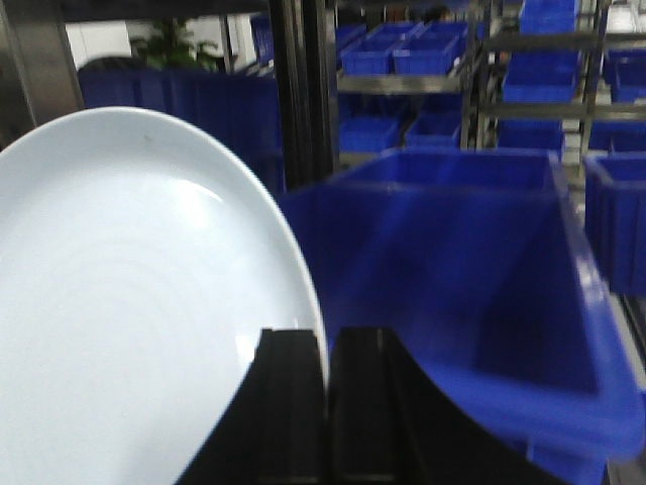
camera-to-point 281,187 distance ... 105.7 cm
measured depth of point 635,323 ... 66.0 cm
point 412,218 distance to camera ... 68.2 cm
estimated 3D distance, point 635,323 to point 412,218 ... 32.0 cm
point 135,378 depth estimate ... 16.4 cm
